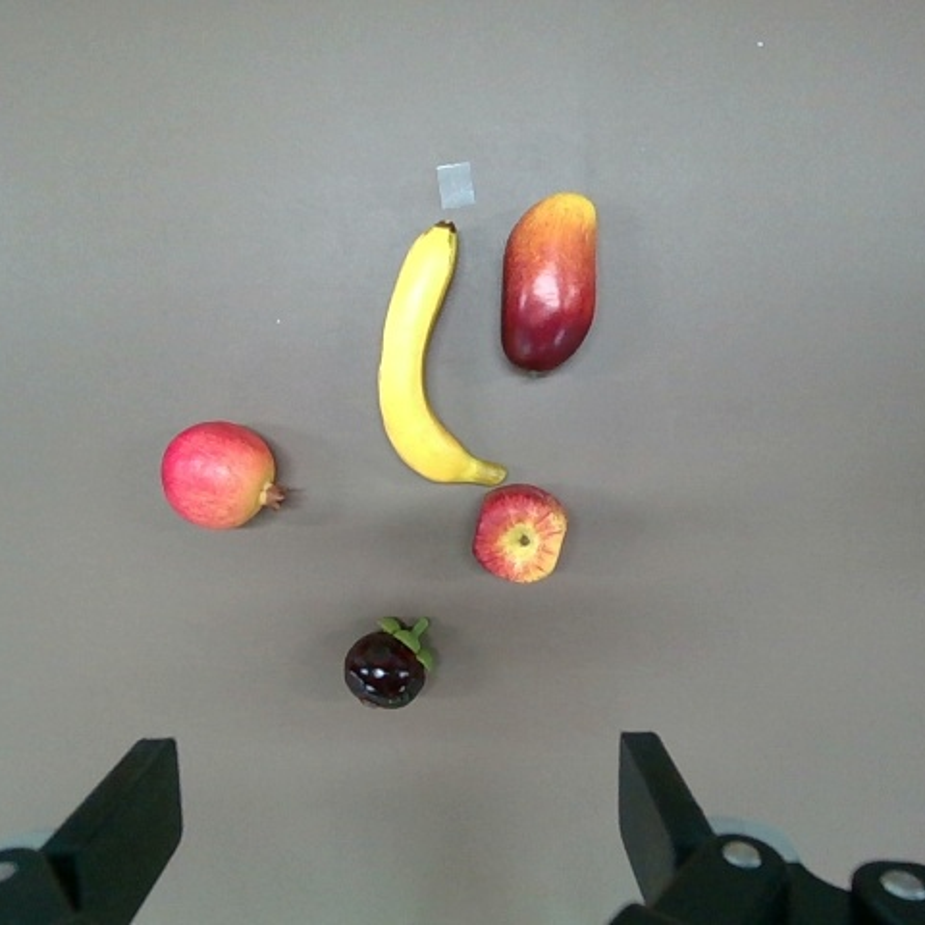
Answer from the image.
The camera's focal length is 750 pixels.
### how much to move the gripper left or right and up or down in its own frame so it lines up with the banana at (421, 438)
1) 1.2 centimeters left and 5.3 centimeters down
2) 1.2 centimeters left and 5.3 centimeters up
2

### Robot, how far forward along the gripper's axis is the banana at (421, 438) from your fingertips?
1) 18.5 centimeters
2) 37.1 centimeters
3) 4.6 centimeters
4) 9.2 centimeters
2

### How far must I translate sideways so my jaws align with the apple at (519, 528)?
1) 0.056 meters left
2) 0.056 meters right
2

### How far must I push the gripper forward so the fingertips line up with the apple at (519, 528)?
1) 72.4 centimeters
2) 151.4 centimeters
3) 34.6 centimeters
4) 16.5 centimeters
3

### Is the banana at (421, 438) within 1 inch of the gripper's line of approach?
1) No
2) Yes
1

